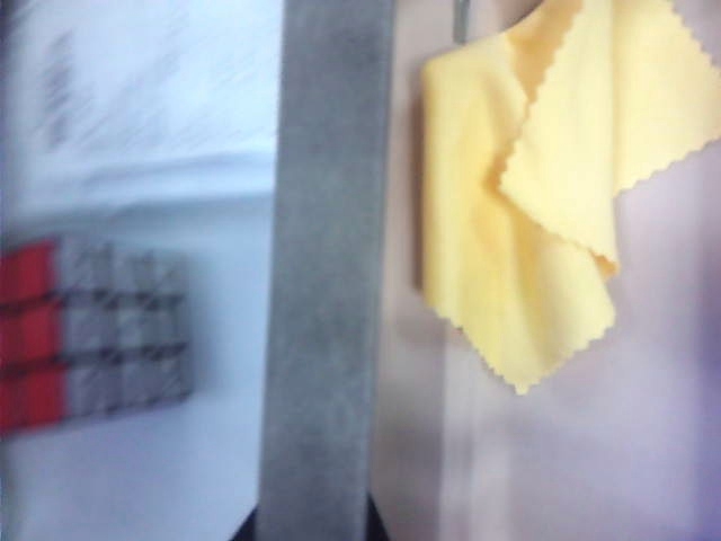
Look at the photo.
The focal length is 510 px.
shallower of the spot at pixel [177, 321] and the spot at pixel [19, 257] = spot at pixel [19, 257]
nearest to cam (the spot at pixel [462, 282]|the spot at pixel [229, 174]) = spot at pixel [462, 282]
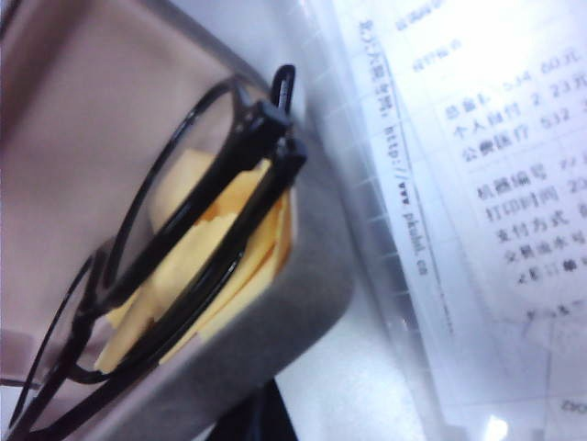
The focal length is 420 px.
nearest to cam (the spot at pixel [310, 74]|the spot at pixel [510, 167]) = spot at pixel [510, 167]
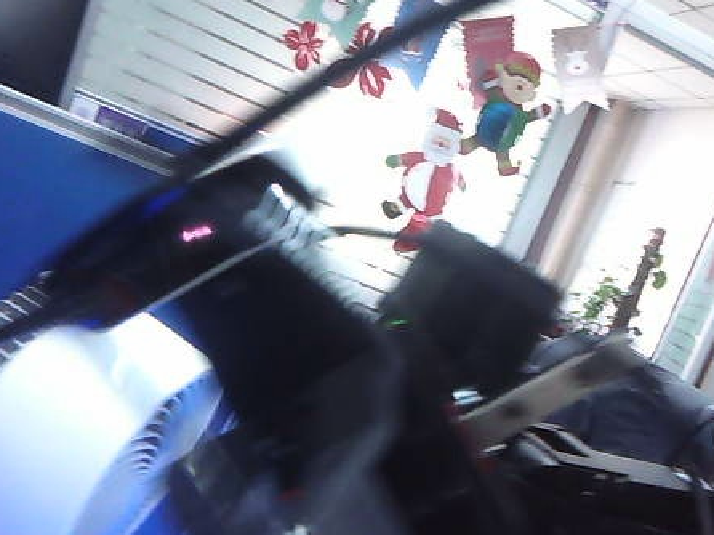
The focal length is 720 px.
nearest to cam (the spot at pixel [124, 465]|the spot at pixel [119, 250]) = spot at pixel [119, 250]
